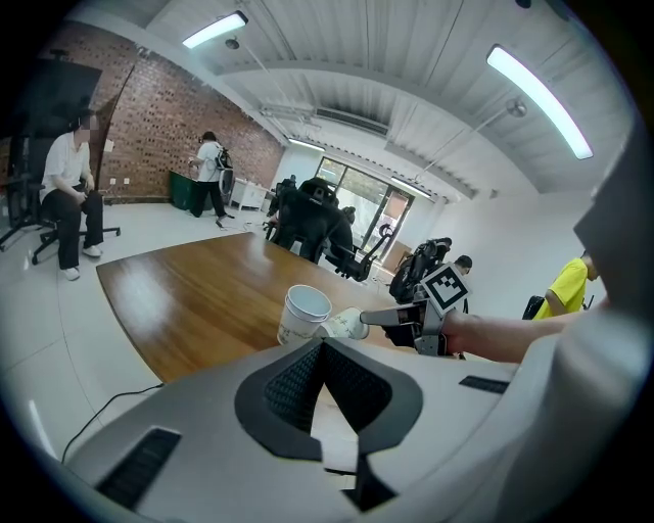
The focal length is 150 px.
Which one is less deep in the scene, the surface at column 355, row 117 or the surface at column 329, row 171? the surface at column 355, row 117
Tell me how far into the scene the surface at column 452, row 169 sits, measured from the camera. Give it in m. about 2.50 m
Compared with the surface at column 248, row 350, is the surface at column 444, row 231 farther from the camera? yes
The surface at column 445, row 143 or the surface at column 241, row 188: which one is farther away from the camera? the surface at column 241, row 188
what's the real distance the surface at column 241, row 188 to the surface at column 444, row 231
Give it in m. about 5.62 m
Estimate how far the surface at column 248, row 350 lies from the surface at column 355, row 117 in the physical scene. Give it in m. about 3.35 m
Calculate the distance from the surface at column 452, row 169 to the surface at column 329, row 171. Give it in m. about 3.55 m
